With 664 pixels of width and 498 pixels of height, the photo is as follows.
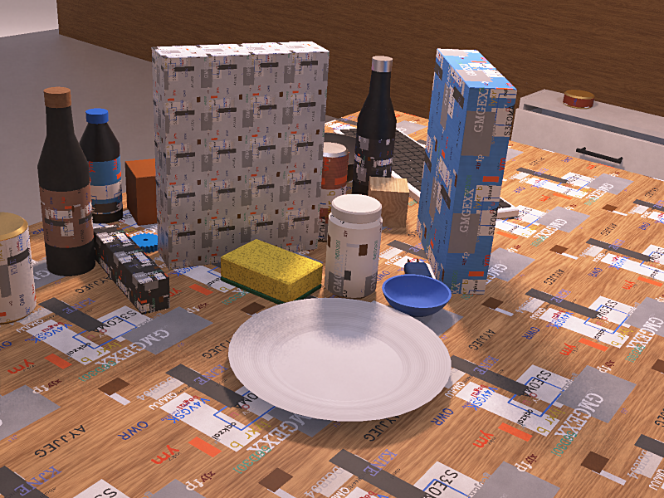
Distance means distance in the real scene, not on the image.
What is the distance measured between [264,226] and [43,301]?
11.66 inches

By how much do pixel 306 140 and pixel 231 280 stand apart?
0.21 meters

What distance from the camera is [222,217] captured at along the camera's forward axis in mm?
1089

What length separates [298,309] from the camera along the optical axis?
0.99m

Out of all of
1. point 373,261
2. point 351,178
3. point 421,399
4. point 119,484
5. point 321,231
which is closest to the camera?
point 119,484

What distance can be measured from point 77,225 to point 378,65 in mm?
490

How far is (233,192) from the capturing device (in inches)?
42.57

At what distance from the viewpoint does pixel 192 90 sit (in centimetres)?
100.0

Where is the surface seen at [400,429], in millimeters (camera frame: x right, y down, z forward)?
(67, 177, 822)

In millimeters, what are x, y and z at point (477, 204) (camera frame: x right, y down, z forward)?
(178, -54, 1026)

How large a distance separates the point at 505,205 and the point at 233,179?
1.534ft

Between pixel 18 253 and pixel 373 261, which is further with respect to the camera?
pixel 373 261

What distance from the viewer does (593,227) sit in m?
1.31

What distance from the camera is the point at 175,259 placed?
1086 mm

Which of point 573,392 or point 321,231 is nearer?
point 573,392

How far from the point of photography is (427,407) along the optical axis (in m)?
0.86

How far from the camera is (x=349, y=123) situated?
67.40 inches
